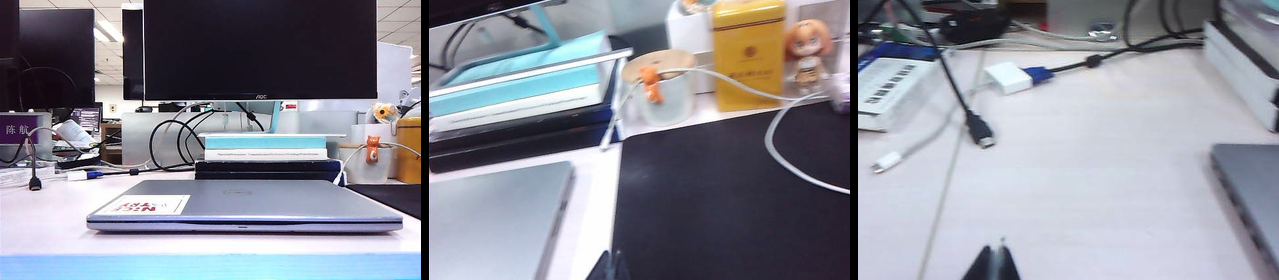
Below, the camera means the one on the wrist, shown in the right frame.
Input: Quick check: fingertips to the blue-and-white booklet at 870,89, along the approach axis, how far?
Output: Approximately 0.341 m.
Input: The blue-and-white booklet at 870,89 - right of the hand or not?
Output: Nope
